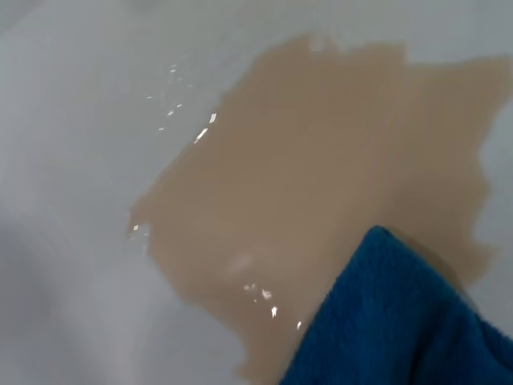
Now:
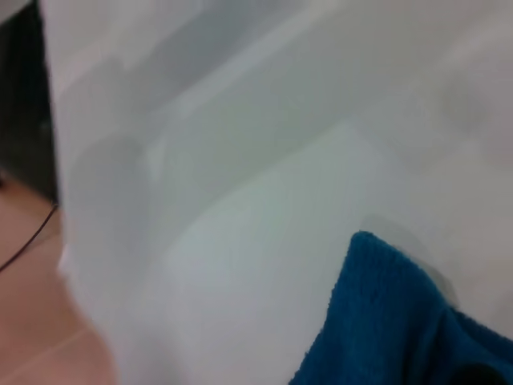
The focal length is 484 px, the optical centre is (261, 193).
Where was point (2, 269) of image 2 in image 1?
out of view
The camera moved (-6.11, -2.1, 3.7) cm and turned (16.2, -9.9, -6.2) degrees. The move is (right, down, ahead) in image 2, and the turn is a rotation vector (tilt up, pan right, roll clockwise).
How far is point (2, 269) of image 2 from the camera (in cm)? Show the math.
Match in image 1: out of view, so can't triangulate
Estimated depth ≈ 98.5 cm
